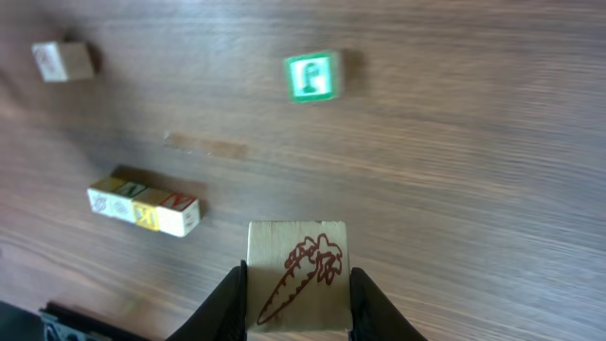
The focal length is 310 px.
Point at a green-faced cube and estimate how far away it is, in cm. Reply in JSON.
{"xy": [312, 75], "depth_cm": 20.2}
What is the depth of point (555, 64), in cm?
18.3
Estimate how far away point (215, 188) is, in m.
0.305
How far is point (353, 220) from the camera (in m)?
0.272
